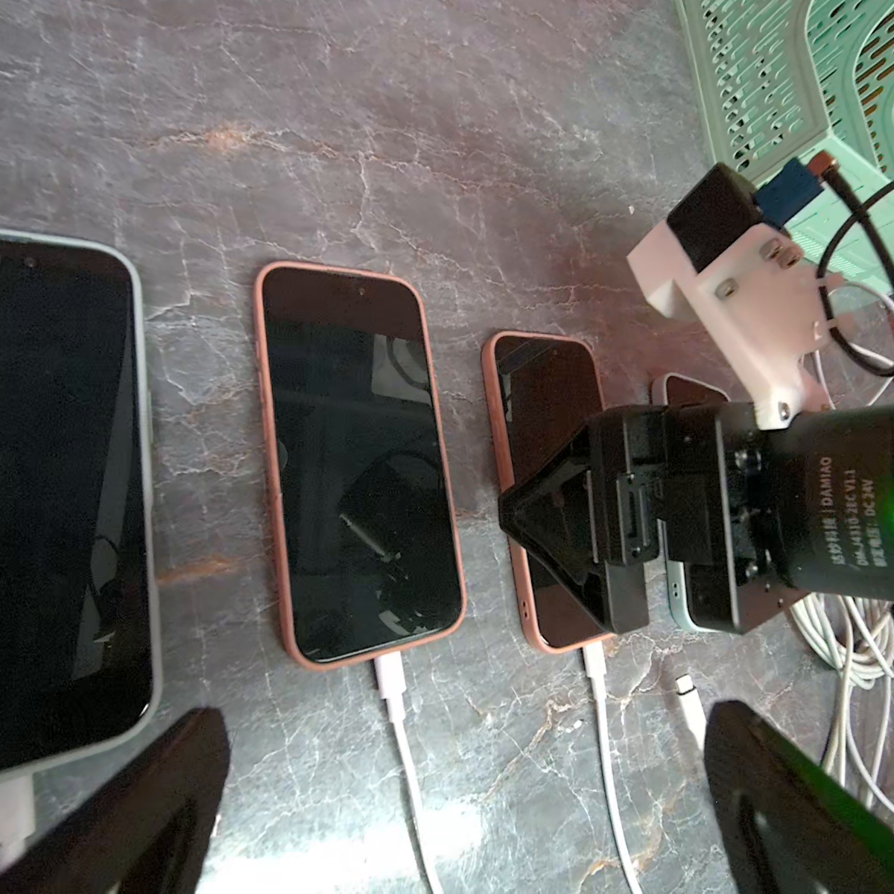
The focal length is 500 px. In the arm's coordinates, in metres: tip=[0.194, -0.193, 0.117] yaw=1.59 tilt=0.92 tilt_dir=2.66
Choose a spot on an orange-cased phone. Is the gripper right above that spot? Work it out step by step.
Orange-cased phone: at (280, 265)
Where the gripper would land: (314, 672)
Offset right in the picture ≈ -0.027 m
Offset up in the picture ≈ 0.146 m
Picture right, in the arm's axes = (cos(yaw), sin(yaw)) = (cos(1.59), sin(1.59)) = (-0.019, 1.000)
Picture up, in the arm's axes = (-sin(yaw), cos(yaw)) = (-1.000, -0.019)
Move = offset right × picture right + offset up × picture up = -0.027 × (-0.019, 1.000) + 0.146 × (-1.000, -0.019) = (-0.145, -0.030) m
Target = tip + move = (0.194, -0.193) + (-0.145, -0.030) = (0.049, -0.223) m
Length of the move = √((-0.145)² + (-0.030)²) = 0.148 m
Lined up (within 0.02 m)? 0.148 ≥ 0.02, so no
